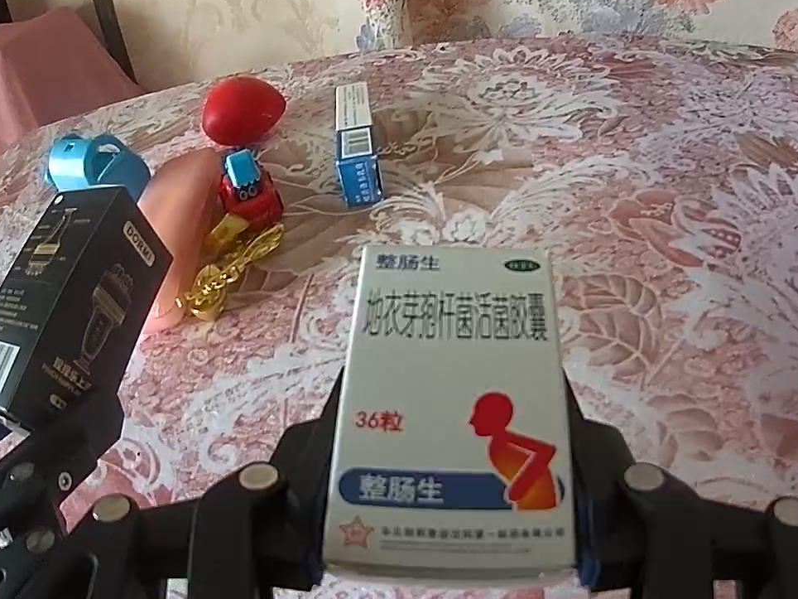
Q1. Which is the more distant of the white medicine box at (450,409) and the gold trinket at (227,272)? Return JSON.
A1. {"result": "gold trinket"}

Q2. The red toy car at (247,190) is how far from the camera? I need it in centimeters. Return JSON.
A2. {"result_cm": 28.5}

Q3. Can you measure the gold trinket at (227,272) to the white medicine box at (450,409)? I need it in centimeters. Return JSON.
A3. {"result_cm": 20.0}

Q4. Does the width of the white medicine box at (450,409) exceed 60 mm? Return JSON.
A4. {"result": false}

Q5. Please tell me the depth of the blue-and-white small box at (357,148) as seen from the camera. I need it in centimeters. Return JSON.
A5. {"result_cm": 29.9}

